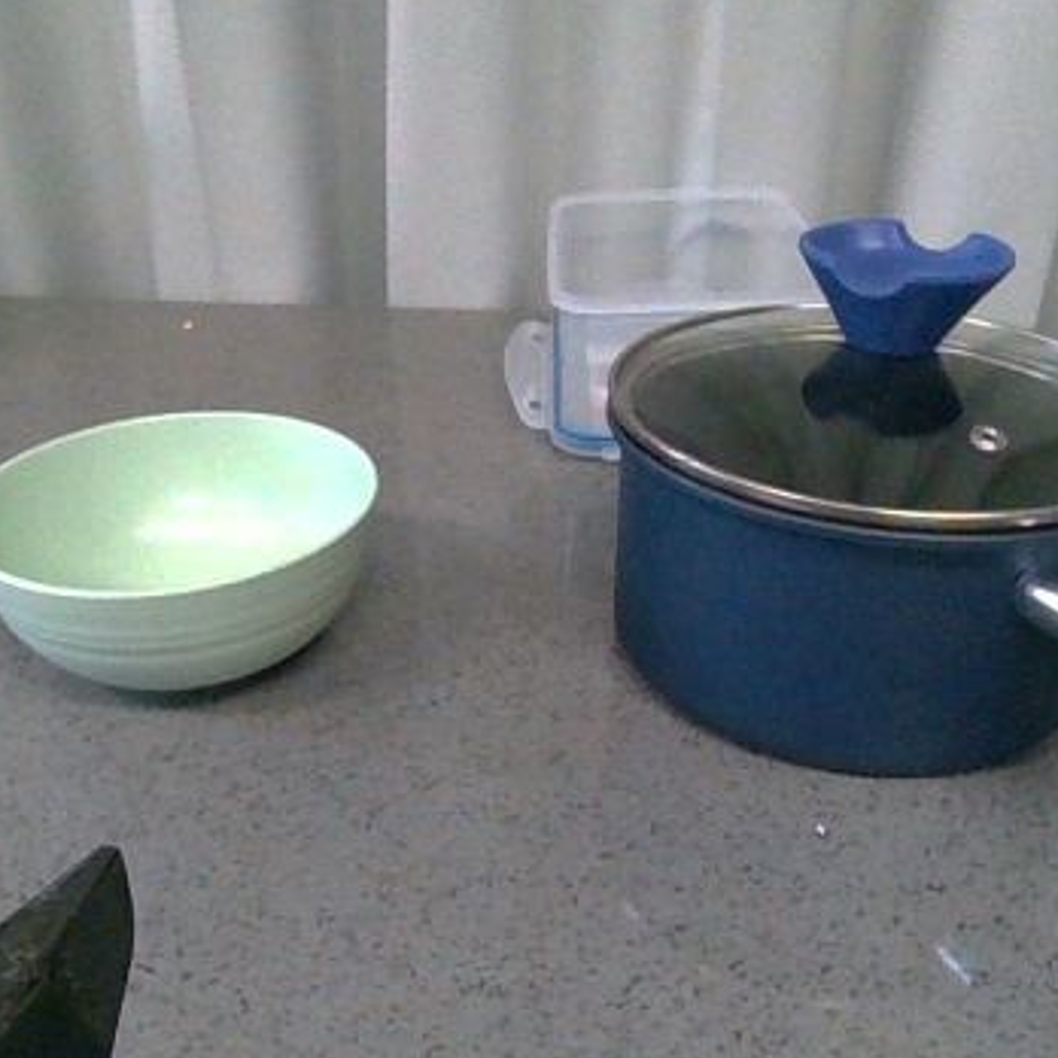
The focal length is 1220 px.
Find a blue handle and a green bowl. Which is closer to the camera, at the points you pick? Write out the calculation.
Blue handle: at (901, 293), depth ≈ 33.4 cm
Green bowl: at (162, 551), depth ≈ 44.0 cm
Comparison: 33.4 < 44.0
Closer: blue handle
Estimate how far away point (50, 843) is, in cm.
33.0
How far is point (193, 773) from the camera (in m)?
0.356
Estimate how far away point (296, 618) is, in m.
0.372
